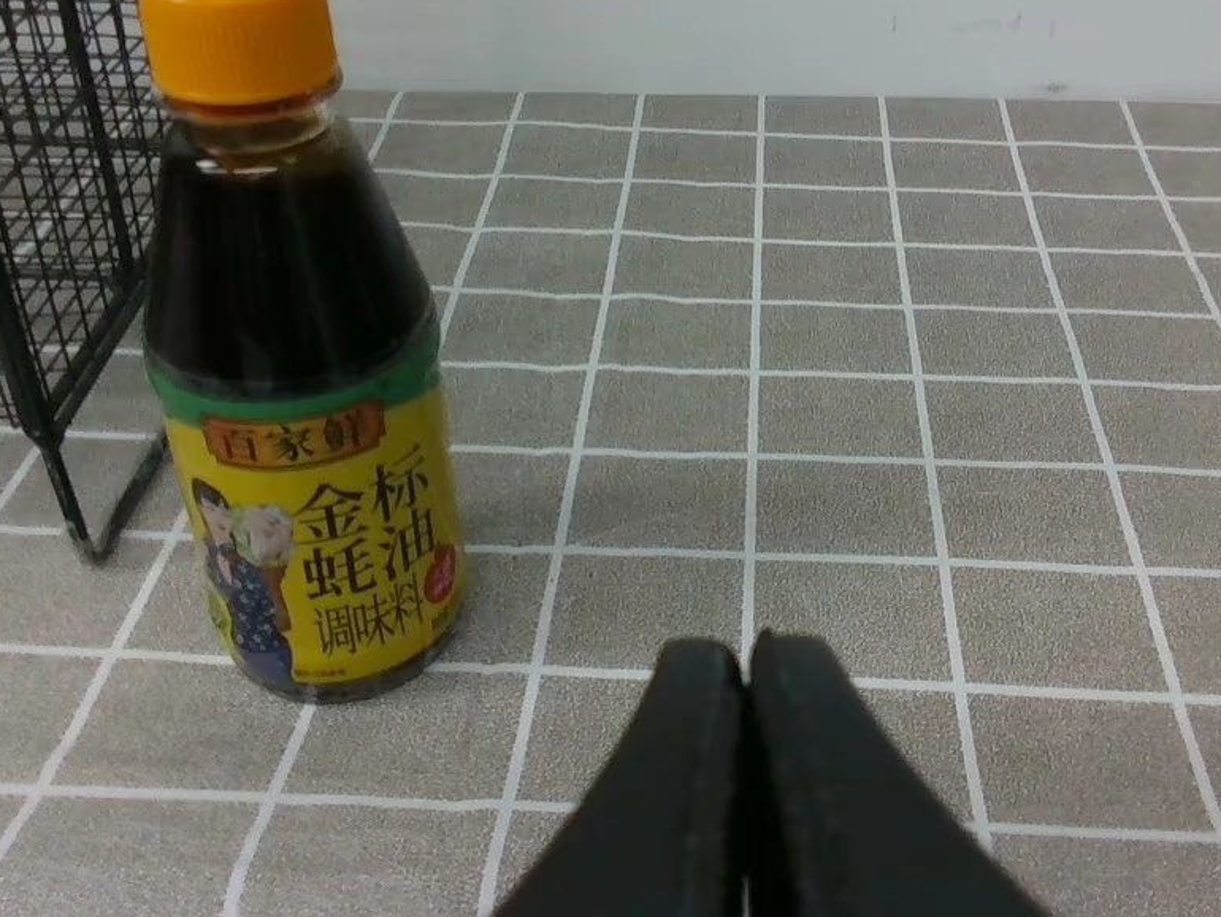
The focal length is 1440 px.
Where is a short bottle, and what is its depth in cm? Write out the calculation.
Position in the image: (292, 308)
Edge pixels: (149, 266), (406, 238)
Size in pixels = √((406 − 149)² + (266 − 238)²) = 259 px
Real size ≈ 4.6 cm
Distance from the camera = focal length × real size / size in pixels = 1440 × 4.6 / 259 = 25.6 cm
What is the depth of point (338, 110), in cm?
56.1
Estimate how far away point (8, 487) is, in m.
0.377
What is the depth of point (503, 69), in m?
0.571
